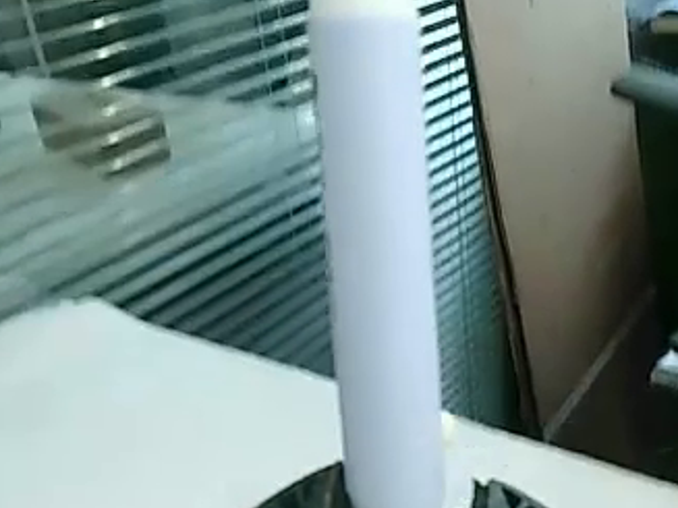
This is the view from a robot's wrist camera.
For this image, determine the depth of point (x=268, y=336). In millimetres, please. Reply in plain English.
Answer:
Point (x=268, y=336) appears at a camera distance of 966 millimetres.
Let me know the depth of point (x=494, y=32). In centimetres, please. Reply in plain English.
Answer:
The distance from the camera to point (x=494, y=32) is 103.0 centimetres.
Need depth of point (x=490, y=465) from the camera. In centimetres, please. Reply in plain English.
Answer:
The range from the camera to point (x=490, y=465) is 51.6 centimetres.
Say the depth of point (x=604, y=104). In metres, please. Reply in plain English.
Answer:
Along the camera's viewing axis, point (x=604, y=104) is 1.282 metres out.
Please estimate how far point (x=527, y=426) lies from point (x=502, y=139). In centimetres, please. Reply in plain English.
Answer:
The segment joining point (x=527, y=426) and point (x=502, y=139) has a length of 45.0 centimetres.
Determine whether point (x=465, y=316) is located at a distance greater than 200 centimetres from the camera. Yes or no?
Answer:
no
